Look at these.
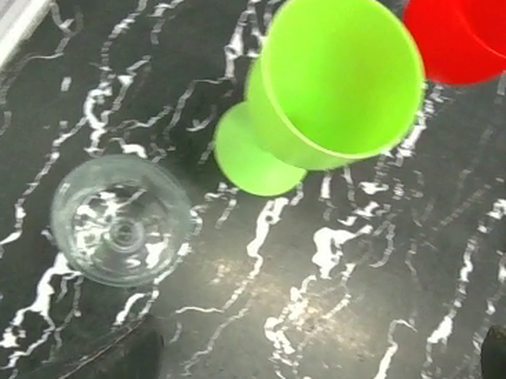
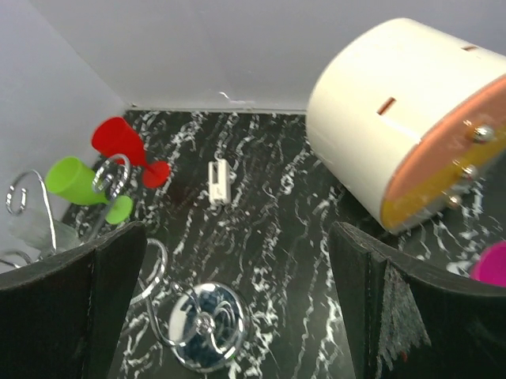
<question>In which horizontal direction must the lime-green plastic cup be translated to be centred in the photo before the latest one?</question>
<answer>left</answer>
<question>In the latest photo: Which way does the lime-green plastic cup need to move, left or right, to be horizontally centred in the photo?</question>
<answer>right</answer>
